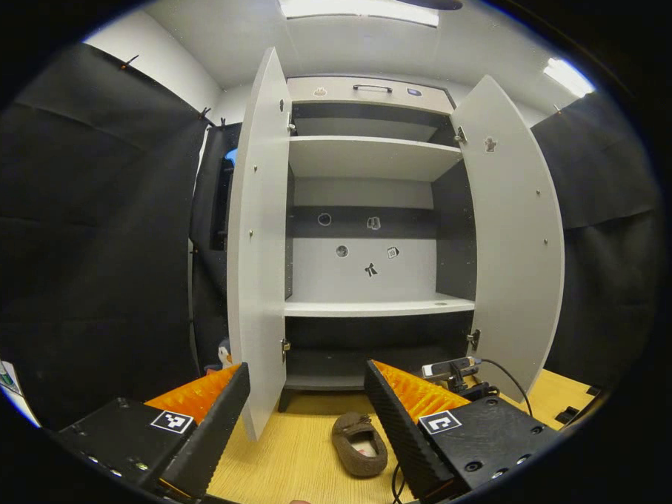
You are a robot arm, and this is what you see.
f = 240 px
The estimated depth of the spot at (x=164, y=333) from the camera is 71.9 centimeters.
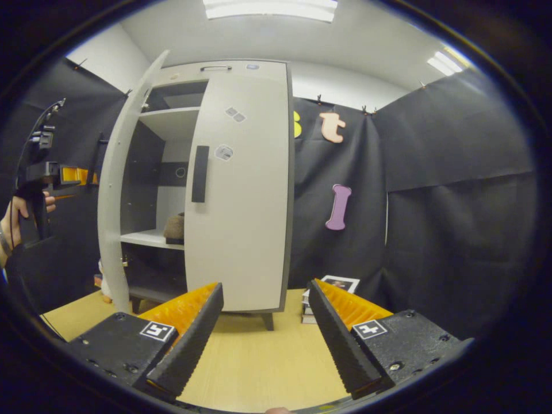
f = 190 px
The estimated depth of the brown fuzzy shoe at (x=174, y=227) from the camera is 41.5 centimeters.
